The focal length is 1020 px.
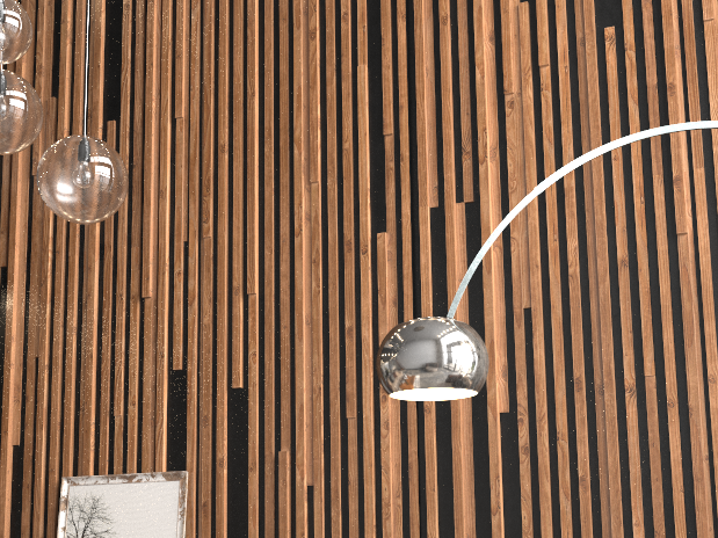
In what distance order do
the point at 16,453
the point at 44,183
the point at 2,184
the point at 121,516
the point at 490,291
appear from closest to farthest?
1. the point at 44,183
2. the point at 490,291
3. the point at 121,516
4. the point at 16,453
5. the point at 2,184

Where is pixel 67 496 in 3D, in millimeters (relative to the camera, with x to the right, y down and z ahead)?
(-1462, 1146, 5081)

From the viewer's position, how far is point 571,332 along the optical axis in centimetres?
436

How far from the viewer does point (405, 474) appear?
4.48 meters

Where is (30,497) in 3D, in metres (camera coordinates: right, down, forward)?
(-1.69, 1.18, 5.22)

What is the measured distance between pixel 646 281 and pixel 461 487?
3.90ft

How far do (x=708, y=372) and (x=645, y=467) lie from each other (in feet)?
1.53

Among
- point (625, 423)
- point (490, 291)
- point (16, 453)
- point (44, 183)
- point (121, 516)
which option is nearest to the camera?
point (44, 183)

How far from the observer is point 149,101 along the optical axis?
5.47 m

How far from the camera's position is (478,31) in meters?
4.84

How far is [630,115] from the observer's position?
4478mm

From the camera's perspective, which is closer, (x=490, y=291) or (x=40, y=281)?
(x=490, y=291)

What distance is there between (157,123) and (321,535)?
2329mm

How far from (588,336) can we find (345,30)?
197 cm

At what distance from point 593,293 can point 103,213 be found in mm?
2303

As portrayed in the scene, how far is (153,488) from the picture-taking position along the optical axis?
490cm

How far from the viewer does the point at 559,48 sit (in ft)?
15.3

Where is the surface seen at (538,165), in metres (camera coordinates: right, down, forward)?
(0.81, -0.46, 4.61)

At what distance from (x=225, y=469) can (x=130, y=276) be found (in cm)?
116

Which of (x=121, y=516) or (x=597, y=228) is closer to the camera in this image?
(x=597, y=228)

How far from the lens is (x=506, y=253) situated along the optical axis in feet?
15.0

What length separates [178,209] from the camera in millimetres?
5276

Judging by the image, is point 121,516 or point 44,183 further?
point 121,516
